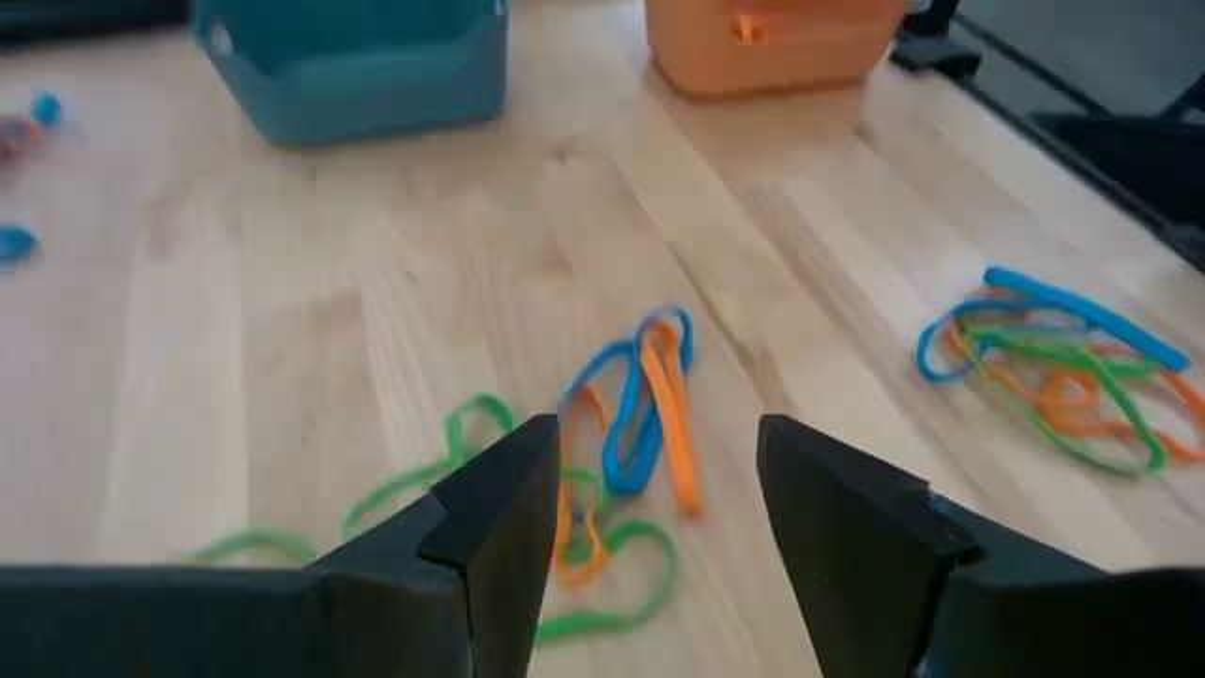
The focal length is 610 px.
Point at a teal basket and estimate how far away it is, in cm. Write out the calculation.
Location: (315, 87)
Edge pixels: (219, 72), (505, 72)
Size in the image = 505 - 219 = 286 px
Actual size ~ 13.8 cm
Depth = focal length * actual size / size in the image = 610 * 13.8 / 286 = 29.4 cm
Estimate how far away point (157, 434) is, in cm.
22.3
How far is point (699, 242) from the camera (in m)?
0.290
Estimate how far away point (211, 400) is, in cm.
23.2
